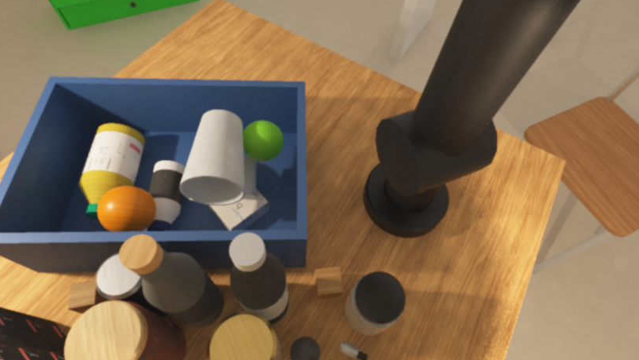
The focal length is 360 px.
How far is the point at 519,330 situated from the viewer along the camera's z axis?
1.34 m

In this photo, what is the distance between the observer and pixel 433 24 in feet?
7.22

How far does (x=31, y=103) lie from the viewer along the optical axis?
175.6cm

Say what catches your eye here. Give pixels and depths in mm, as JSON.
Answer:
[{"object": "cup", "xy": [216, 161], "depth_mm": 448}, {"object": "cube", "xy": [328, 283], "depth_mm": 497}, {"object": "cylinder", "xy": [250, 177], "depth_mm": 542}, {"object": "bottle", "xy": [166, 194], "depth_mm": 538}]

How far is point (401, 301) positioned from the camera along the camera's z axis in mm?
429

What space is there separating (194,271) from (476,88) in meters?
0.33

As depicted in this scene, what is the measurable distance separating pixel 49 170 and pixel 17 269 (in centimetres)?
14.6

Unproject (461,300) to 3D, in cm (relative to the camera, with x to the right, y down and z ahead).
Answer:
(20.9, 17.8, 52.7)

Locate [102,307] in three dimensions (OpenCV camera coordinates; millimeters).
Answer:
(-215, 127, 363)

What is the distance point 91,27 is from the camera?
80.34 inches

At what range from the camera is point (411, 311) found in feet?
1.69

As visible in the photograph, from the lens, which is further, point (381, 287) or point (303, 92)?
point (303, 92)

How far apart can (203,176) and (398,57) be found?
181.1 centimetres

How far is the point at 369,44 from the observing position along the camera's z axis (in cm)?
208.3

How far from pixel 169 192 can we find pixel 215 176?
0.15m

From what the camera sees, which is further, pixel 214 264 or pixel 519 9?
pixel 214 264

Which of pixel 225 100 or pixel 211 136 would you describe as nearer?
pixel 211 136

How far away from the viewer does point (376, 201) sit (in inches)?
22.15
